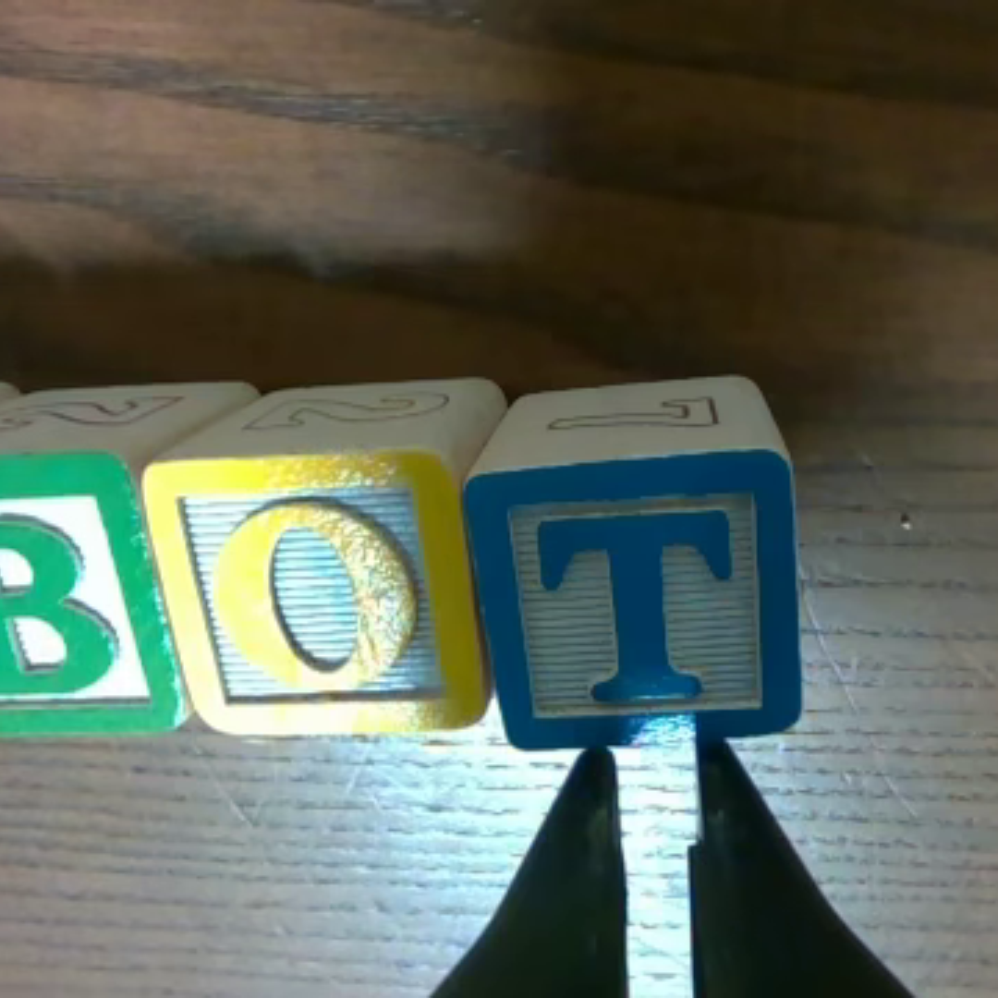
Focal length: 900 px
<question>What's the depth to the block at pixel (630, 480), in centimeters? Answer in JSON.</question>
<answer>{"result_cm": 8}</answer>
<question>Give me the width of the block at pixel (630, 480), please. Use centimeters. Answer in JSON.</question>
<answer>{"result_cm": 3}</answer>
